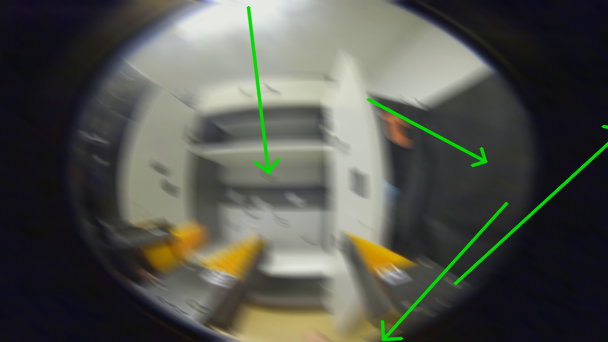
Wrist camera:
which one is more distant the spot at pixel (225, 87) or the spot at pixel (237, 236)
The spot at pixel (237, 236)
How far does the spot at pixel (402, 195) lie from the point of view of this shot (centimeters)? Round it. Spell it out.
Seventy-three centimetres
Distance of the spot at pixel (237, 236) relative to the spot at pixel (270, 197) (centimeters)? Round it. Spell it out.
Twenty-nine centimetres
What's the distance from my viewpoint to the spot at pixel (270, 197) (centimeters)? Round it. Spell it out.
Sixty-seven centimetres
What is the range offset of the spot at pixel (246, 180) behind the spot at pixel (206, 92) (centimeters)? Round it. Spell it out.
Twenty-seven centimetres
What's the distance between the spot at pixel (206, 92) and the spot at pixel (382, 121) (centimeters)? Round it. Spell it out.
Ninety-one centimetres
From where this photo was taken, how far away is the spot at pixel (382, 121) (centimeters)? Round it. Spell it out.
Seventy-six centimetres
